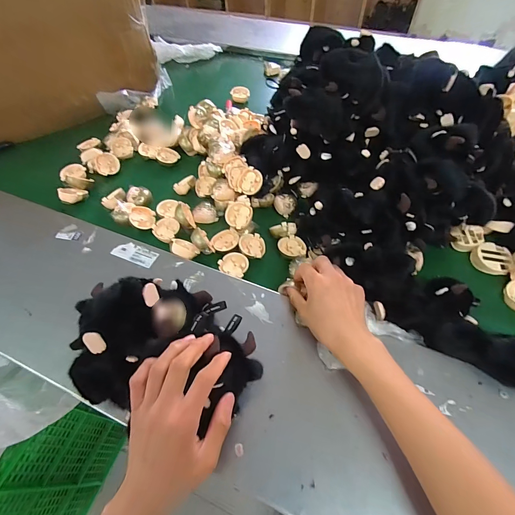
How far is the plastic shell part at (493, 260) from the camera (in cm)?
50.1
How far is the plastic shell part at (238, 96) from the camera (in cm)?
83.9
